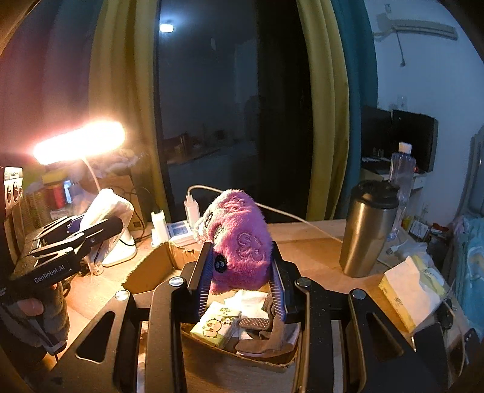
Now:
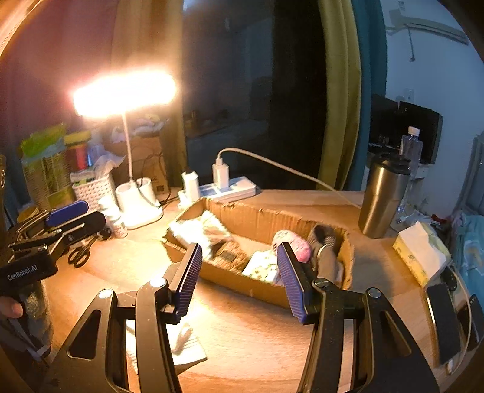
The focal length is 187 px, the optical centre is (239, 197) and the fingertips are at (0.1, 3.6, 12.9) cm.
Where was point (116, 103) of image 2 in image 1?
[75, 152]
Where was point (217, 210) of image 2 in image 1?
[179, 254]
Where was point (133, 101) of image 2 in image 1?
[89, 150]
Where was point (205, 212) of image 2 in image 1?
[168, 257]
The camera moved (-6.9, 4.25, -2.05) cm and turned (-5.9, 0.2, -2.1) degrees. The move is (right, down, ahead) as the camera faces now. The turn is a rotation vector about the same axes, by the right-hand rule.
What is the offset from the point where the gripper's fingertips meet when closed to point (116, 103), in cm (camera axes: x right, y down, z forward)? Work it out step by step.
In image 1: (75, 152)
Lens distortion: too large to triangulate
Estimated depth ≈ 20.5 cm
Right of the camera ≈ -18.0 cm
Down from the camera ≈ -13.8 cm
Offset = (right, down, depth) - fingertips = (-18.0, -13.8, 20.5) - (0.1, 3.6, 12.9) = (-18.1, -17.4, 7.6) cm
Would closing now pinch that exact spot? no
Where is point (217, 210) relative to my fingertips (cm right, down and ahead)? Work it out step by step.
In image 1: (179, 254)
Lens distortion: too large to triangulate
Estimated depth ≈ 34.1 cm
Right of the camera = (x - centre x) · depth / focal length = (217 - 239) · 34.1 / 187 = -4.0 cm
Down from the camera = (y - centre y) · depth / focal length = (210 - 197) · 34.1 / 187 = 2.4 cm
Offset = (right, down, depth) - fingertips = (-4.0, 2.4, 34.1) - (0.1, 3.6, 12.9) = (-4.1, -1.2, 21.2) cm
Would closing now pinch that exact spot? no
